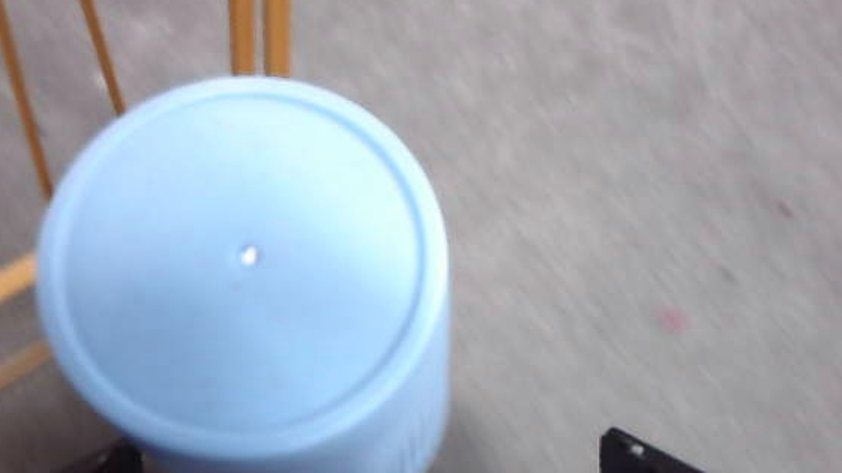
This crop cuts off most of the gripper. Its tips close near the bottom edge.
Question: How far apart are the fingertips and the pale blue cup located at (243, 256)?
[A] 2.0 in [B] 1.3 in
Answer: A

